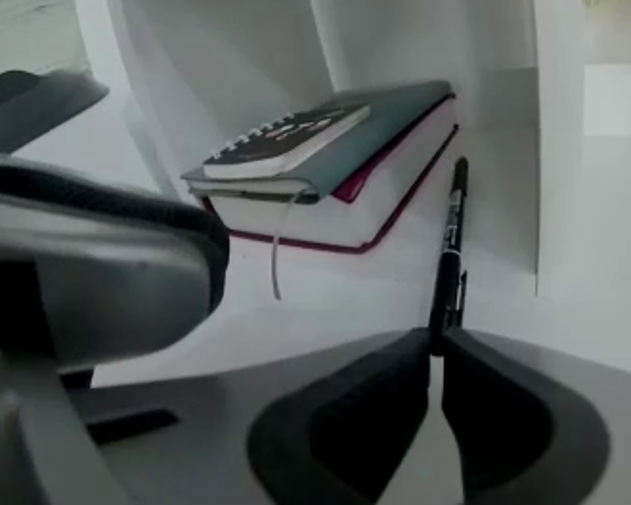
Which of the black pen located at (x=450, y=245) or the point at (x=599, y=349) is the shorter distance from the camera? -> Should be the point at (x=599, y=349).
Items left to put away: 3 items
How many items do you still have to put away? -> 3 items.
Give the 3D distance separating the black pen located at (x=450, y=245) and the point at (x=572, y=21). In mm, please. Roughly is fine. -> It comes to 114 millimetres.
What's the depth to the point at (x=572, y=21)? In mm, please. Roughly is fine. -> About 41 millimetres from the camera.
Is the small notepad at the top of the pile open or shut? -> Shut.
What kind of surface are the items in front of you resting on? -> They are resting on a plain white surface with white panels around it.
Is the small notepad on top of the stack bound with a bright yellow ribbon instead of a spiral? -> No, the small notepad has a white spiral binding.
